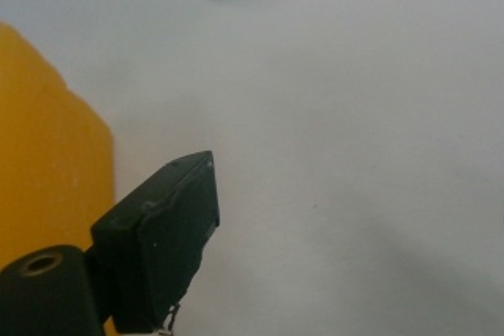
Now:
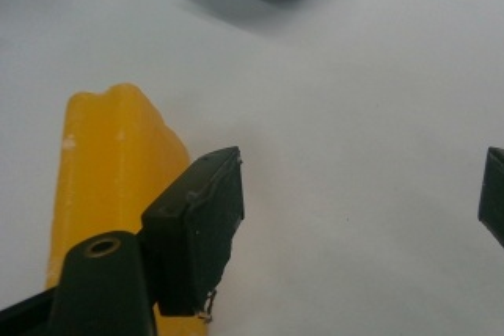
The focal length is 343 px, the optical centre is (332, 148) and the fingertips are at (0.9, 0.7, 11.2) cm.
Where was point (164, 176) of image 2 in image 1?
[54, 150]
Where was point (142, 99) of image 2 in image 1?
[22, 47]
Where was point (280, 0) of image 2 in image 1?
out of view
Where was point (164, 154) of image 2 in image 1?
[60, 124]
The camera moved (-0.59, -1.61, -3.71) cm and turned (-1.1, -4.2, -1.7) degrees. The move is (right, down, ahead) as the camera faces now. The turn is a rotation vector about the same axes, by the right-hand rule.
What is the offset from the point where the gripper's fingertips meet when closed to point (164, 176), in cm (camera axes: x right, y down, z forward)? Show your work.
Same point in image 1: (54, 150)
Lens distortion: small
Corrected for the turn = (54, 150) rotated by (1.1, 4.2, 1.7) degrees = (93, 136)
Parallax in x = 93 - 164 = -71 px
Pixels from centre = 93 - 332 = -239 px
Depth = (focal length * move right - pixels from centre * move ahead) / parallax = (343 * (-0.59) - (-239) * (-3.71)) / (-71) = (-202.37 - 886.69) / (-71) = -1089.06 / (-71) = 15.3 cm
Right of the camera = (x - centre x) * depth / focal length = (164 - 332) * 15.3 / 343 = -7.5 cm
Down from the camera = (y - centre y) * depth / focal length = (176 - 148) * 15.3 / 343 = 1.2 cm
From the fingertips = (right, down, depth) - fingertips = (-7.5, 1.2, 15.3) - (0.9, 0.7, 11.2) = (-8.4, 0.5, 4.1) cm
If I closed now, would that point be between the fingertips? no
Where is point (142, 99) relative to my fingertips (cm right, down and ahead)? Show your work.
Same point in image 1: (22, 47)
Lens distortion: small
Corrected for the turn = (22, 47) rotated by (1.1, 4.2, 1.7) degrees = (66, 38)
Parallax in x = 66 - 142 = -76 px
Pixels from centre = 66 - 332 = -266 px
Depth = (focal length * move right - pixels from centre * move ahead) / parallax = (343 * (-0.59) - (-266) * (-3.71)) / (-76) = (-202.37 - 986.86) / (-76) = -1189.23 / (-76) = 15.6 cm
Right of the camera = (x - centre x) * depth / focal length = (142 - 332) * 15.6 / 343 = -8.6 cm
Down from the camera = (y - centre y) * depth / focal length = (99 - 148) * 15.6 / 343 = -2.2 cm
From the fingertips = (right, down, depth) - fingertips = (-8.6, -2.2, 15.6) - (0.9, 0.7, 11.2) = (-9.5, -2.9, 4.4) cm
If I closed now, would that point be between the fingertips? no
